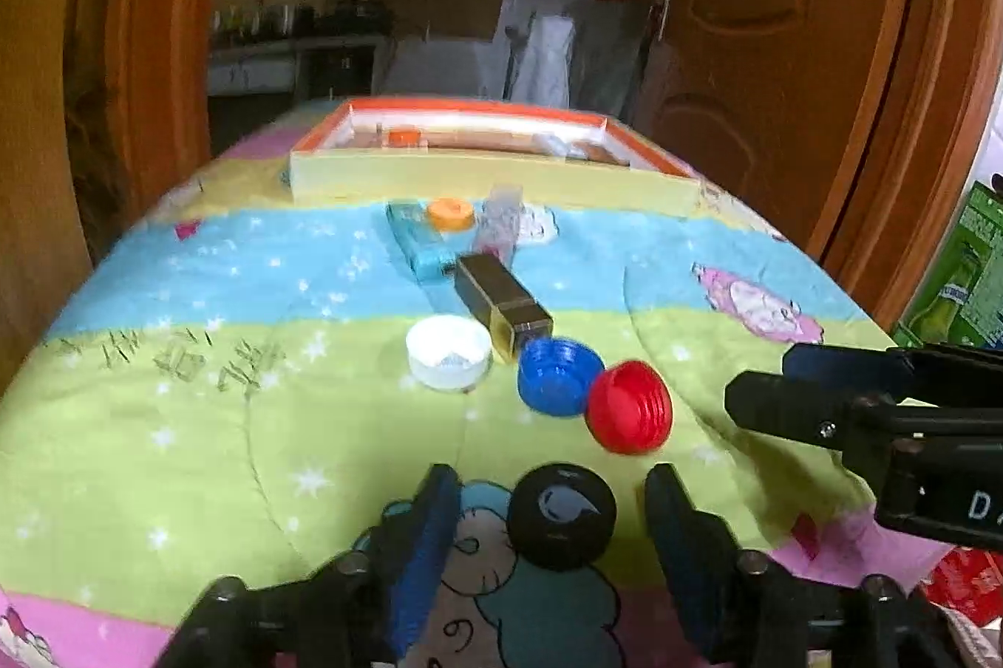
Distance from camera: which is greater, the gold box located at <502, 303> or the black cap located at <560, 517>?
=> the gold box
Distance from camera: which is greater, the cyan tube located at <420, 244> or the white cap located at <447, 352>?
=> the cyan tube
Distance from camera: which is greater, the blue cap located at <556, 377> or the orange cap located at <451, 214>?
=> the orange cap
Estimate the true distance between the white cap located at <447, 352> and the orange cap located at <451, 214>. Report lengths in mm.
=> 125 millimetres
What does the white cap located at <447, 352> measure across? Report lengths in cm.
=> 3.0 centimetres
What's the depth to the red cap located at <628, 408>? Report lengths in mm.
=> 141 millimetres
